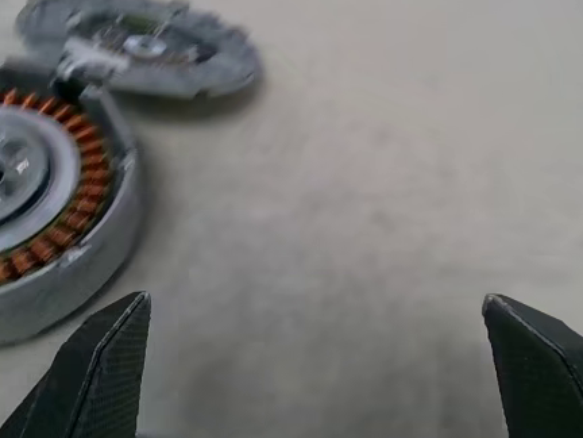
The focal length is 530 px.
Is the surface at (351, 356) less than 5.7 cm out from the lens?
Nope

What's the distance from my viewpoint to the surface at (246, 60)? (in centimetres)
19.6 cm

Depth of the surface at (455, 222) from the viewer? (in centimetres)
16.9 cm

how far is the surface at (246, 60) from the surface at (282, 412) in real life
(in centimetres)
12.8 cm

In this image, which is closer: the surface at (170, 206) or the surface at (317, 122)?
The surface at (170, 206)

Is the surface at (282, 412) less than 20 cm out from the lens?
Yep

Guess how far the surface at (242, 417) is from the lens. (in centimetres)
12.0 cm

